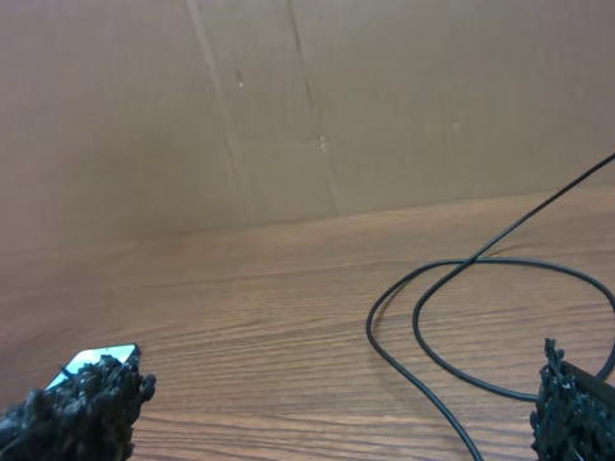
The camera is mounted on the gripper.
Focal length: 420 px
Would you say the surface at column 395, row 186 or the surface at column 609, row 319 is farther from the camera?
the surface at column 395, row 186
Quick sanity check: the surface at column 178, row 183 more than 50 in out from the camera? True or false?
false
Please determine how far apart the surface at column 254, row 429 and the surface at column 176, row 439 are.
~2.5 in
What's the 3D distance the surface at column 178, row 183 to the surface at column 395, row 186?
~14.3 in
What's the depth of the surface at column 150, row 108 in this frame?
~26.5 in
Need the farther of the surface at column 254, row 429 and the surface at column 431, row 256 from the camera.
the surface at column 431, row 256
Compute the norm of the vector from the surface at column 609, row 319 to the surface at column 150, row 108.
~26.0 in
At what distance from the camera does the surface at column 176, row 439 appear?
~13.3 in
